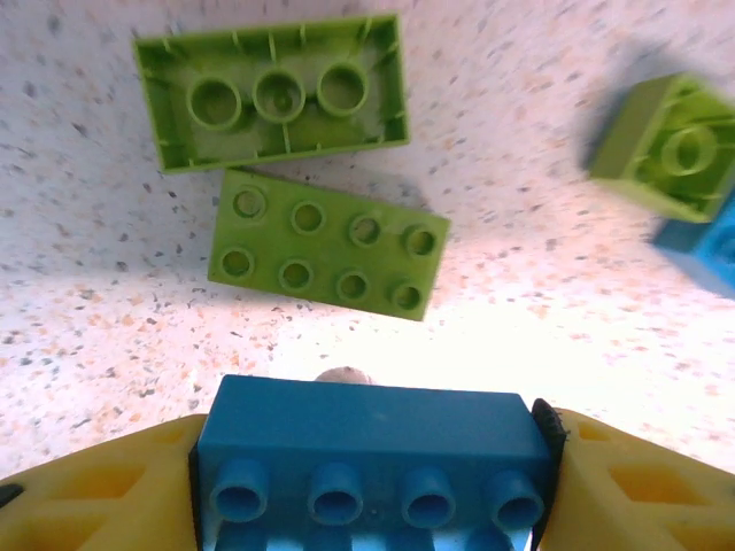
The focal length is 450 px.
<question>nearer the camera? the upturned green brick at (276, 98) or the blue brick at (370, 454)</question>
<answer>The blue brick.</answer>
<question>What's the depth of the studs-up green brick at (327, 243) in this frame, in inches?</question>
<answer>4.9 inches.</answer>
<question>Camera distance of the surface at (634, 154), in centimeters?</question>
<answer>12.4 centimeters.</answer>
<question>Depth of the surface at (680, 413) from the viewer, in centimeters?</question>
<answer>17.7 centimeters.</answer>
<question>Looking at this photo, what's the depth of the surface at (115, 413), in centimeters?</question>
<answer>15.0 centimeters.</answer>
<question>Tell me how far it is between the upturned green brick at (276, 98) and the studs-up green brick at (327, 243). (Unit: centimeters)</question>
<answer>4.0 centimeters.</answer>
